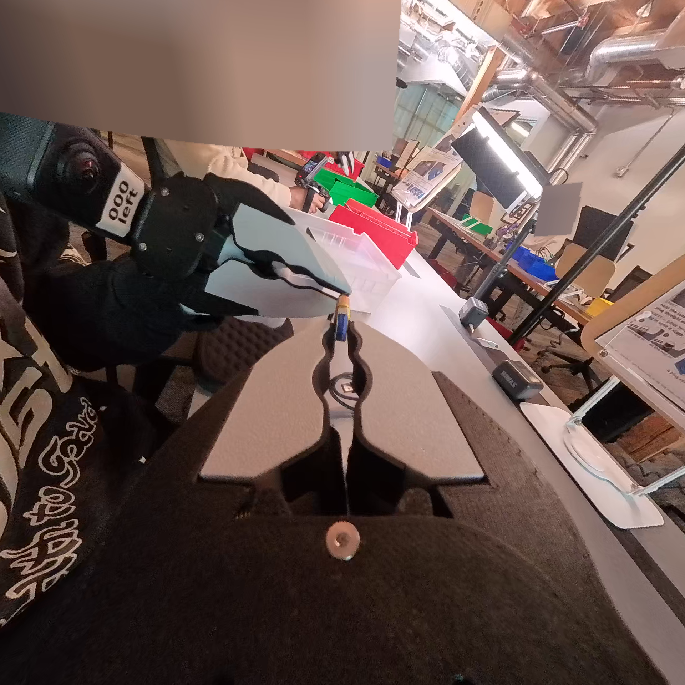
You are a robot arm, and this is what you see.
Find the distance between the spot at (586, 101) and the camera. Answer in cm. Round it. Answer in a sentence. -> From the lens, the spot at (586, 101) is about 444cm away.
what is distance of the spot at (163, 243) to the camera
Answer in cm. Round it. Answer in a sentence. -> The camera sees the spot at (163, 243) at a depth of 19cm.
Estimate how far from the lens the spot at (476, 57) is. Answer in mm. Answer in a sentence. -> The spot at (476, 57) sits 4516mm from the camera.
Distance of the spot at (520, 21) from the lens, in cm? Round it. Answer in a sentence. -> From the lens, the spot at (520, 21) is about 394cm away.
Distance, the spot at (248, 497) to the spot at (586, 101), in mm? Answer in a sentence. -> A string stretched from the spot at (248, 497) to the spot at (586, 101) would measure 6909mm.
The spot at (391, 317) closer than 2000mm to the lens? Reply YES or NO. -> YES
